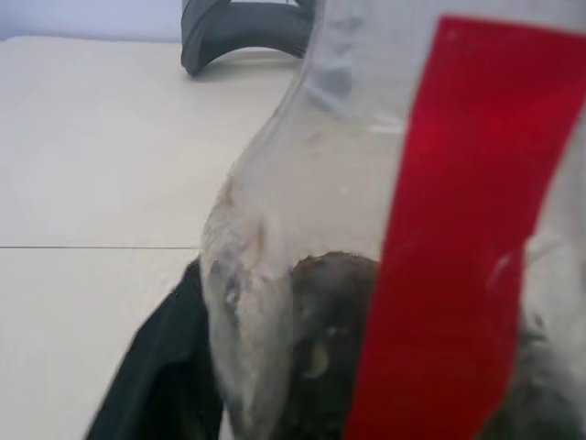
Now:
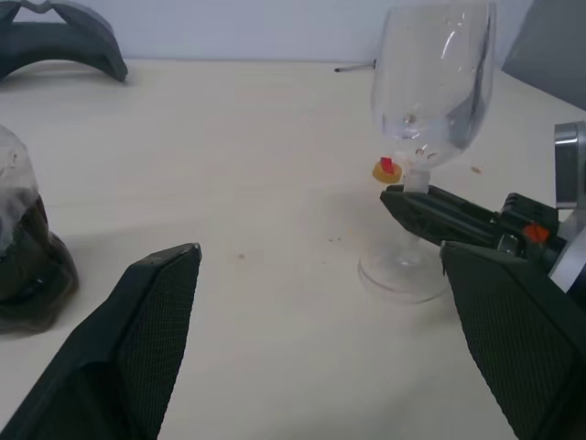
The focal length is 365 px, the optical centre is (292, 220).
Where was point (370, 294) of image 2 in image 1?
out of view
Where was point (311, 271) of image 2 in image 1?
out of view
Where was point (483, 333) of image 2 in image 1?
on the gripper
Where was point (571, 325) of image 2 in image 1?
on the gripper
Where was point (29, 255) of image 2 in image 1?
out of view
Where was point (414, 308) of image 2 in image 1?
out of view
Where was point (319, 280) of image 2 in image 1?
out of view
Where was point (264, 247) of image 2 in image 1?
out of view
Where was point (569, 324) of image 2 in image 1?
on the gripper
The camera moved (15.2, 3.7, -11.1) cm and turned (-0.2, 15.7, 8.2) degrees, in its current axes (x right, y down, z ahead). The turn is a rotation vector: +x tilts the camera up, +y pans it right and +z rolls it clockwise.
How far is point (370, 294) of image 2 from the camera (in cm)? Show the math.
Match in image 1: out of view, so can't triangulate
Depth: about 26.9 cm
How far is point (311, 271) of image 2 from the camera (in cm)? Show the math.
Match in image 1: out of view, so can't triangulate
Depth: about 28.1 cm
